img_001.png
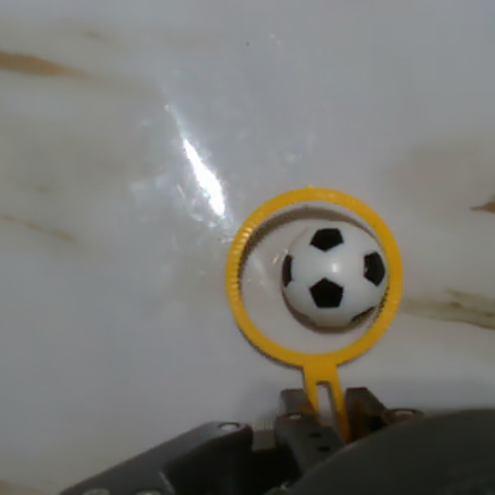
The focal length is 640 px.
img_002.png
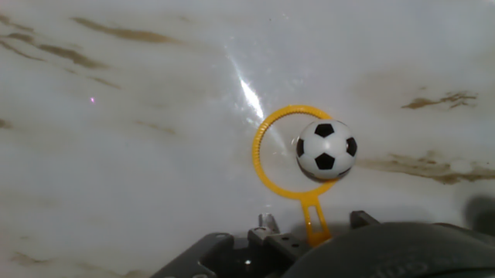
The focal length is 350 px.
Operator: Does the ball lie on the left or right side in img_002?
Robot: right
